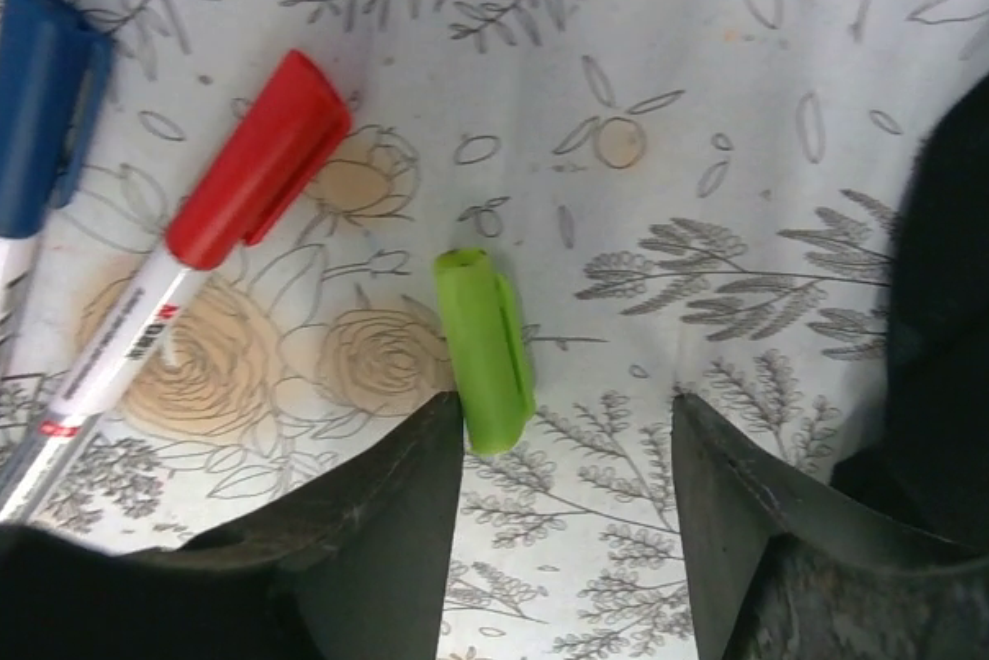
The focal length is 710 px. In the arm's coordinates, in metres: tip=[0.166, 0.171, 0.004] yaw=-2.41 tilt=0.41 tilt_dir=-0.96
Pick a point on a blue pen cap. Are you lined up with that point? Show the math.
Blue pen cap: pixel (51, 69)
Where the gripper would land: (566, 397)
Offset right in the image ≈ -0.079 m
Offset up in the image ≈ 0.069 m
Image right, in the arm's axes = (cos(yaw), sin(yaw)) = (cos(-2.41), sin(-2.41)) = (-0.744, -0.668)
Image up, in the arm's axes = (-sin(yaw), cos(yaw)) = (0.668, -0.744)
Move = offset right × image right + offset up × image up = -0.079 × (-0.744, -0.668) + 0.069 × (0.668, -0.744) = (0.105, 0.001) m
New position = tip + move = (0.166, 0.171) + (0.105, 0.001) = (0.271, 0.172) m
Distance to move = √(0.105² + 0.001²) = 0.105 m
Lined up (within 0.02 m)? 0.105 ≥ 0.02, so no
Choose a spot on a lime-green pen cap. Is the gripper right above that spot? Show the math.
Lime-green pen cap: pixel (480, 316)
Where the gripper would land: (566, 397)
Offset right in the image ≈ -0.016 m
Offset up in the image ≈ 0.024 m
Image right, in the arm's axes = (cos(yaw), sin(yaw)) = (cos(-2.41), sin(-2.41)) = (-0.744, -0.668)
Image up, in the arm's axes = (-sin(yaw), cos(yaw)) = (0.668, -0.744)
Move = offset right × image right + offset up × image up = -0.016 × (-0.744, -0.668) + 0.024 × (0.668, -0.744) = (0.028, -0.007) m
New position = tip + move = (0.166, 0.171) + (0.028, -0.007) = (0.194, 0.164) m
Distance to move = √(0.028² + (-0.007)²) = 0.029 m
Lined up (within 0.02 m)? 0.029 ≥ 0.02, so no
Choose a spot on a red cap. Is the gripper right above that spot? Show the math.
Red cap: pixel (297, 120)
Where the gripper would land: (566, 397)
Offset right in the image ≈ -0.043 m
Offset up in the image ≈ 0.061 m
Image right, in the arm's axes = (cos(yaw), sin(yaw)) = (cos(-2.41), sin(-2.41)) = (-0.744, -0.668)
Image up, in the arm's axes = (-sin(yaw), cos(yaw)) = (0.668, -0.744)
Move = offset right × image right + offset up × image up = -0.043 × (-0.744, -0.668) + 0.061 × (0.668, -0.744) = (0.073, -0.017) m
New position = tip + move = (0.166, 0.171) + (0.073, -0.017) = (0.239, 0.154) m
Distance to move = √(0.073² + (-0.017)²) = 0.075 m
Lined up (within 0.02 m)? 0.075 ≥ 0.02, so no
